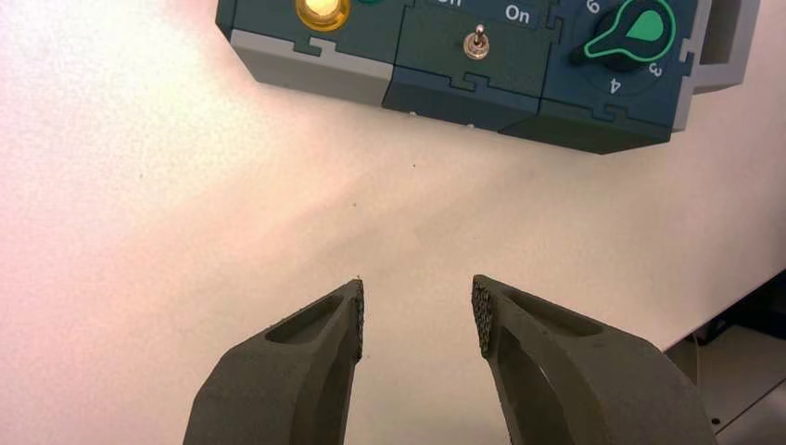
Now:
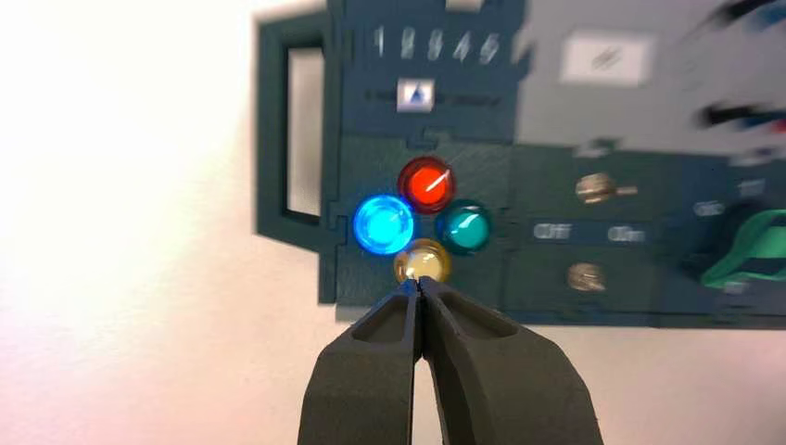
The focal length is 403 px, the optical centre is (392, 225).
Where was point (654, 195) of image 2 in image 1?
out of view
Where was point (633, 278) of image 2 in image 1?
[523, 59]
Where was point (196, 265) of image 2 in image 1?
[105, 37]
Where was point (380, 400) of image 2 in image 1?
on the gripper
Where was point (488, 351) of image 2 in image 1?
on the gripper
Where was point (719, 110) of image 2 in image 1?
out of view
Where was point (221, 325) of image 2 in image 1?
[121, 106]
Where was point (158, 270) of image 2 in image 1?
[62, 34]
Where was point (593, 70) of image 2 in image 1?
out of view
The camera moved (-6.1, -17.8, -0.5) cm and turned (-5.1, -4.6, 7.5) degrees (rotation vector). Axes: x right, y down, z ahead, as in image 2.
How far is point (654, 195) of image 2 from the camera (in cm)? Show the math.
Same point in image 1: out of view, so can't triangulate
Estimated depth ≈ 24.4 cm
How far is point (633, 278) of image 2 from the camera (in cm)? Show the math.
Same point in image 1: (523, 59)
Lens distortion: small
Without the rotation = (523, 59) rotated by (5.1, 4.6, -7.5) degrees = (539, -10)
Shift in y = -10 - 278 = -288 px
Pixels from centre = -10 - 225 = -235 px
Depth = (focal length · move down - pixels from centre · move ahead) / shift = (403 · (-17.8) - (-235) · (-0.5)) / (-288) = (-7173.4 - 117.5) / (-288) = -7290.9 / (-288) = 25.3 cm
